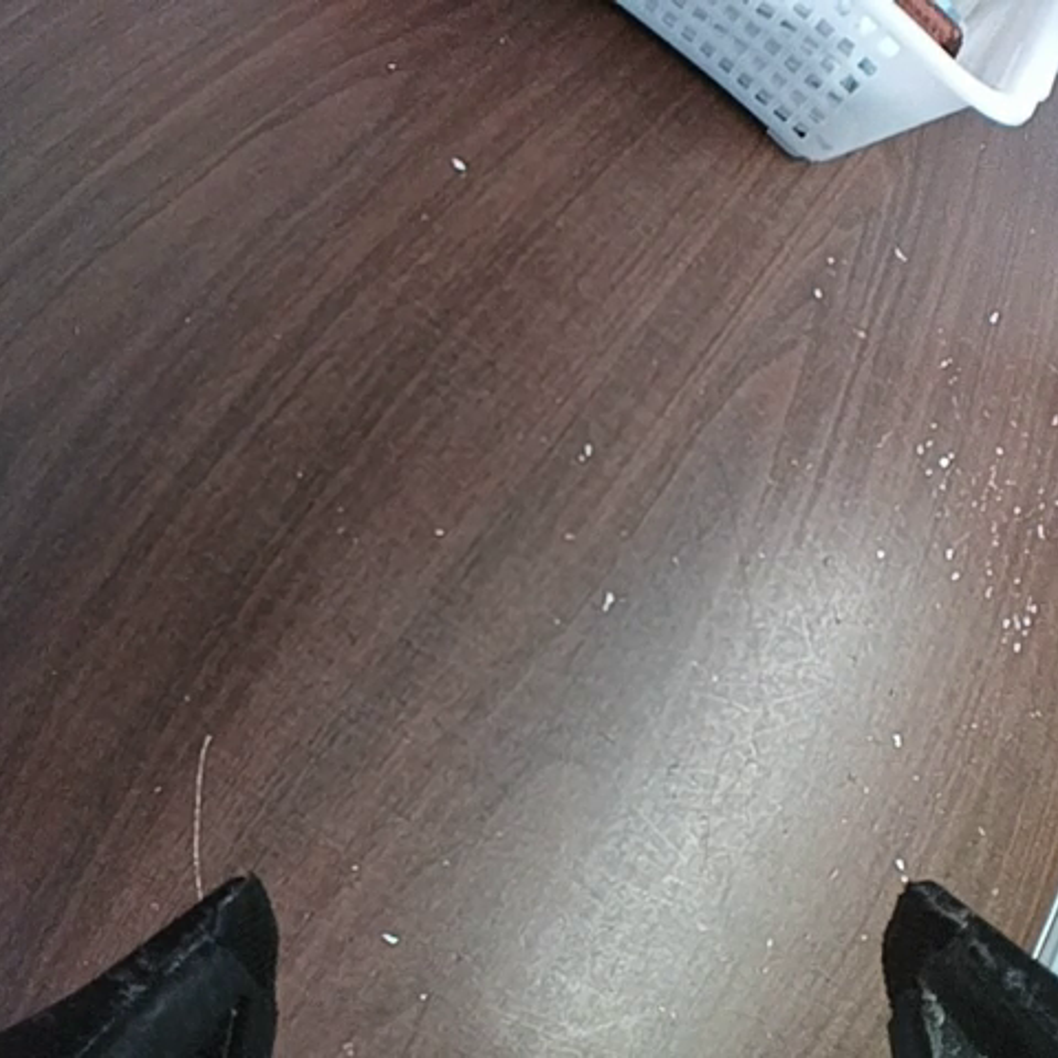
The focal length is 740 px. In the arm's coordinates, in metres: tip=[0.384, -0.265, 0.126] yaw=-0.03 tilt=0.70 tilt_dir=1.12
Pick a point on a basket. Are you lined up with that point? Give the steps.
Basket: pixel (836, 76)
Going straight down, the gripper lands at: (450, 815)
Gap right in the picture ≈ 0.119 m
Gap up in the picture ≈ 0.255 m
Picture right, in the arm's axes = (cos(yaw), sin(yaw)) = (cos(-0.03), sin(-0.03)) = (1.000, -0.030)
Picture up, in the arm's axes = (-sin(yaw), cos(yaw)) = (0.030, 1.000)
Move = gap right × picture right + gap up × picture up = 0.119 × (1.000, -0.030) + 0.255 × (0.030, 1.000) = (0.127, 0.251) m
New position = tip + move = (0.384, -0.265) + (0.127, 0.251) = (0.511, -0.014) m
Distance to move = √(0.127² + 0.251²) = 0.281 m
Lined up (within 0.02 m)? 0.281 ≥ 0.02, so no
